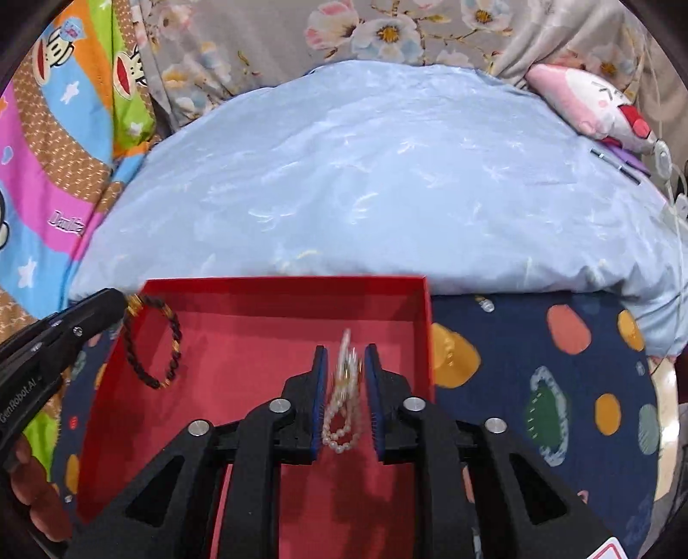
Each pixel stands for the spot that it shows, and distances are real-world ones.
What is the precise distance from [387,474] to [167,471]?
0.417ft

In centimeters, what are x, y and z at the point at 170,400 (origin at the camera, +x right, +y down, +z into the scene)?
(-14.7, 9.3, 17.5)

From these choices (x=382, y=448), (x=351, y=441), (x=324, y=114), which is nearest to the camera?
(x=382, y=448)

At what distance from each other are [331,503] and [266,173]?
339 mm

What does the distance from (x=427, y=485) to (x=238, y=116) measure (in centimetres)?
78.2

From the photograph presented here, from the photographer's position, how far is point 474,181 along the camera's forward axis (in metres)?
0.24

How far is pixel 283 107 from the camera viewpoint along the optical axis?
21.04 inches

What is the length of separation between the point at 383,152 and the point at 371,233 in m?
0.16

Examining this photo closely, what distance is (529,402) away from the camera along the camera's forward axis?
0.14m

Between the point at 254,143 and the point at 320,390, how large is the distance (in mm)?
440

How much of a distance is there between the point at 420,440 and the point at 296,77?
996mm

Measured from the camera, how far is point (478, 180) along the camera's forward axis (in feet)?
0.80

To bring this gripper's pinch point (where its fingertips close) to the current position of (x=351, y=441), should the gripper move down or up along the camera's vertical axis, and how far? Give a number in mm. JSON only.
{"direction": "down", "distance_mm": 54}

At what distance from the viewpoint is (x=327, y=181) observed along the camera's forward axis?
267 millimetres

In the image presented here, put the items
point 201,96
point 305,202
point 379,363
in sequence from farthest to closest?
point 201,96 > point 305,202 > point 379,363

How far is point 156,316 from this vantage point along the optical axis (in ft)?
0.69

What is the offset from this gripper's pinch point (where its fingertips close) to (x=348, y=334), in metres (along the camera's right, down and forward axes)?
(0.001, -0.004, 0.060)

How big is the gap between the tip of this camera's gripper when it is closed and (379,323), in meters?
0.07

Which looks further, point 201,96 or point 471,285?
point 201,96

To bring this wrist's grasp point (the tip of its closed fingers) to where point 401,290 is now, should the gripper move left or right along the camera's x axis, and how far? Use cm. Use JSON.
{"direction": "right", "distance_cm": 3.5}

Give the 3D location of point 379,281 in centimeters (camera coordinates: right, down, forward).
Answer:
(2.1, -0.5, 16.5)

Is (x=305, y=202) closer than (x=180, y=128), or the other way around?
(x=305, y=202)

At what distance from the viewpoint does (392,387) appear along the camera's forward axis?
0.302 ft

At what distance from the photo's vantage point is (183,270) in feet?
0.72

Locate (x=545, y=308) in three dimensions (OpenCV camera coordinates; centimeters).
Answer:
(16.3, 1.5, 17.3)

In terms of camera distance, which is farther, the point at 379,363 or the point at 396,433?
the point at 379,363

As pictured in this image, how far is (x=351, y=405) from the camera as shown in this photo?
0.16m
